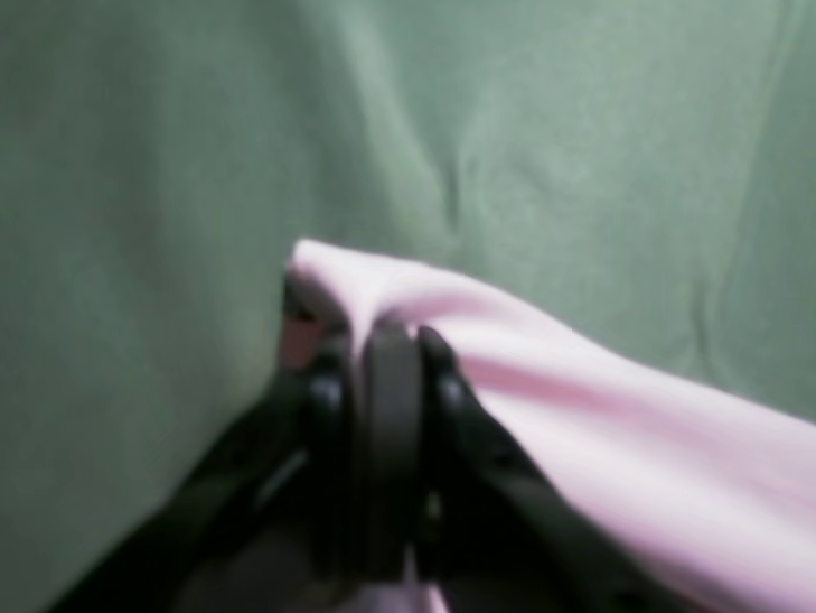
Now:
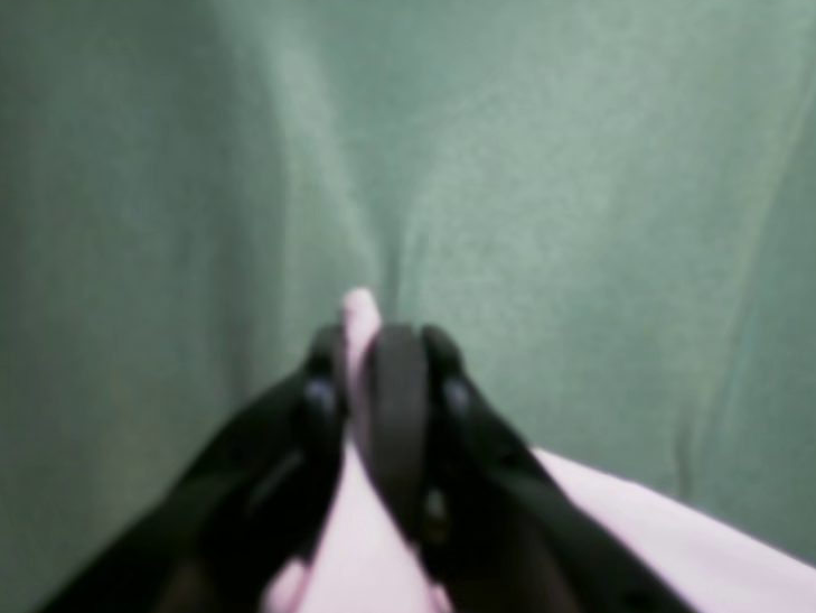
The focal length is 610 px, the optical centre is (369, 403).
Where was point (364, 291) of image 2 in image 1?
[430, 198]
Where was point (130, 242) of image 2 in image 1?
[243, 171]
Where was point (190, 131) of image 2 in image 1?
[285, 89]
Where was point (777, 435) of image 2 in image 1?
[779, 304]
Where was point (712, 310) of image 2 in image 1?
[716, 209]
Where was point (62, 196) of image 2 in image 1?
[189, 139]
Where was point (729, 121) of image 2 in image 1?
[720, 64]
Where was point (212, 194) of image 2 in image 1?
[304, 134]
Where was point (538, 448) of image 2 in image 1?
[579, 317]
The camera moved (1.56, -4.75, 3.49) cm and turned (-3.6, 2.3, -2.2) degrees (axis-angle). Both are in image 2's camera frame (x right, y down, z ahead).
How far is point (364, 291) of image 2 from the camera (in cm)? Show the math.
In image 1: (430, 198)
Lens distortion: small
With the camera's turn undone = (430, 198) rotated by (3.6, -2.3, 2.2) degrees = (415, 157)
Shift in y = 157 - 291 = -134 px
Pixels from centre = 157 - 403 = -246 px
Depth = (focal length · move down - pixels from centre · move ahead) / shift = (610 · (-4.75) - (-246) · 3.49) / (-134) = (-2897.5 - (-858.54)) / (-134) = -2038.96 / (-134) = 15.2 cm
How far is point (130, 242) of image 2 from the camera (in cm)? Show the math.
In image 1: (243, 171)
Lens distortion: small
With the camera's turn undone = (243, 171) rotated by (3.6, -2.3, 2.2) degrees = (224, 118)
Shift in y = 118 - 242 = -124 px
Pixels from centre = 118 - 403 = -285 px
Depth = (focal length · move down - pixels from centre · move ahead) / shift = (610 · (-4.75) - (-285) · 3.49) / (-124) = (-2897.5 - (-994.65)) / (-124) = -1902.85 / (-124) = 15.3 cm
